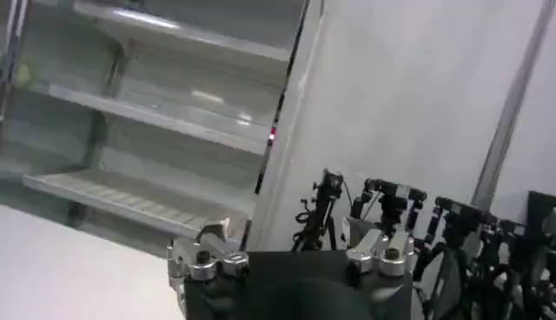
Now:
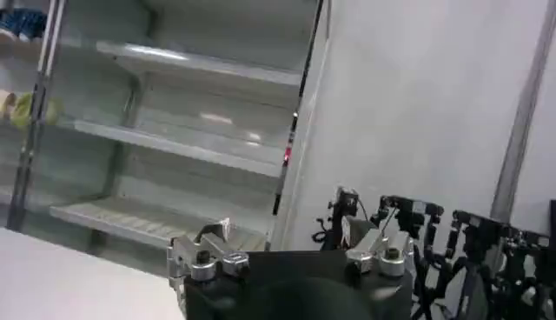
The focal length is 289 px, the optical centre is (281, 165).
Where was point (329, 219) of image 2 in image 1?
[313, 200]
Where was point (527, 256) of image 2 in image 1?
[502, 244]
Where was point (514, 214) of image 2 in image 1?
[494, 202]
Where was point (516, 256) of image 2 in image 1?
[492, 243]
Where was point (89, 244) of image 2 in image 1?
[67, 216]
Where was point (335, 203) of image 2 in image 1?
[320, 184]
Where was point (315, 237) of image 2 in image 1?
[298, 218]
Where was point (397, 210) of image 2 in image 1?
[381, 193]
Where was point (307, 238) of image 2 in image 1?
[291, 219]
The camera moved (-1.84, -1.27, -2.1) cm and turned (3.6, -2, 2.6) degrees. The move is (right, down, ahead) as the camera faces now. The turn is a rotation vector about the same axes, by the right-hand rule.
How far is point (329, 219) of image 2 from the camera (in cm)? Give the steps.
Match in image 1: (313, 200)
Lens distortion: small
Without the rotation = (313, 200) rotated by (-3.6, 2, -2.6) degrees = (326, 217)
Disparity in x = 326 - 329 = -3 px, too small to triangulate
Depth by eye ~ 119.4 cm
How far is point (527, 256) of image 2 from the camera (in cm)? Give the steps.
Match in image 1: (502, 244)
Lens distortion: small
Without the rotation = (502, 244) rotated by (-3.6, 2, -2.6) degrees = (527, 256)
Disparity in x = 527 - 527 = 0 px, too small to triangulate
Depth by eye ~ 102.4 cm
